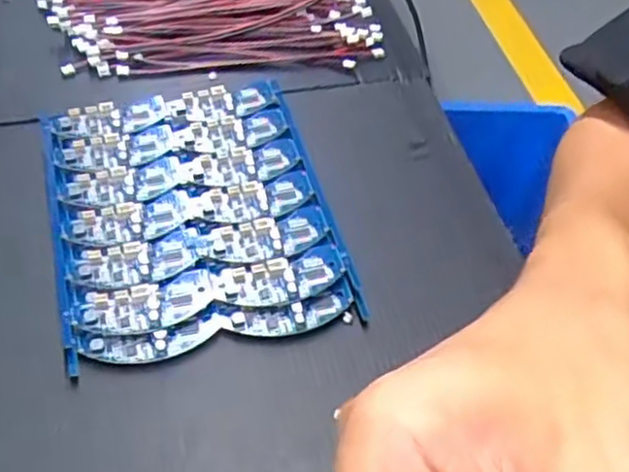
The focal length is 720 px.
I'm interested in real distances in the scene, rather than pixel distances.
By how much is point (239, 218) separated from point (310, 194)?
0.041m

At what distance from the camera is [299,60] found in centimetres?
47.0

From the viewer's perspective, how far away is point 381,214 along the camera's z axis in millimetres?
384

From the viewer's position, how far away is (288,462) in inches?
11.90

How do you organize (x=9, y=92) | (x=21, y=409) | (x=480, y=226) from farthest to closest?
1. (x=9, y=92)
2. (x=480, y=226)
3. (x=21, y=409)

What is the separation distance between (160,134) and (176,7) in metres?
0.119

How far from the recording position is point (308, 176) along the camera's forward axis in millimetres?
390

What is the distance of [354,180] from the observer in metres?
0.404

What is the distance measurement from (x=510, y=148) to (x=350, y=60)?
0.765 meters

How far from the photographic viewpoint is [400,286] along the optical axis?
14.09 inches

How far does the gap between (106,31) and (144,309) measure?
0.212 m

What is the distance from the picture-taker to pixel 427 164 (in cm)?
42.2

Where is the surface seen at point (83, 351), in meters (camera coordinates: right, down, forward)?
(-0.104, 0.052, 0.321)

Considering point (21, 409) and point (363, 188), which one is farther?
point (363, 188)

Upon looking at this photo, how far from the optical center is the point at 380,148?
43.0 centimetres

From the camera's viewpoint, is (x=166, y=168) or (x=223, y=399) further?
(x=166, y=168)

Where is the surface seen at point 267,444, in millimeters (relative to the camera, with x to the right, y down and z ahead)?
(-20, 88, 306)

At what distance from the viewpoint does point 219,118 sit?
413 millimetres

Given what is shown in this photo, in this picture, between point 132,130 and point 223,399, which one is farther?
point 132,130

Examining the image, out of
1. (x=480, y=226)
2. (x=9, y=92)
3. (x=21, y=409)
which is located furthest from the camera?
(x=9, y=92)

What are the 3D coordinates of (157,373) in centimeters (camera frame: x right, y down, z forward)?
(-7.0, 6.1, 32.0)

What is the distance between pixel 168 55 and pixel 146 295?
7.59 inches
